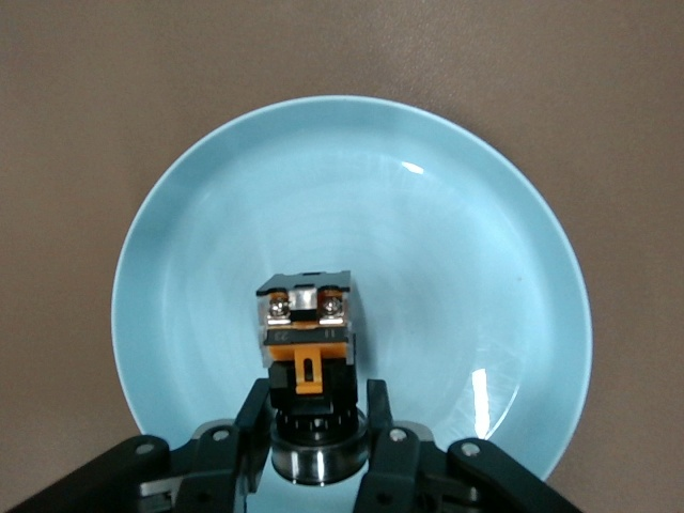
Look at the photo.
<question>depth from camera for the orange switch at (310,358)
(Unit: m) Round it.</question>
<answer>0.12 m</answer>
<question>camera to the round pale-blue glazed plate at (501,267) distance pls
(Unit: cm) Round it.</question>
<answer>16 cm</answer>
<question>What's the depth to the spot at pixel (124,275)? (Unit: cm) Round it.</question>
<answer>17 cm</answer>
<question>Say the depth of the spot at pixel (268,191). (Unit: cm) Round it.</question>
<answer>17 cm</answer>
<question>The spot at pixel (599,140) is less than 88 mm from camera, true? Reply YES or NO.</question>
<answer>NO</answer>
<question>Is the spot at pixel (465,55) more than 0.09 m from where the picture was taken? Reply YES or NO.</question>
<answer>YES</answer>
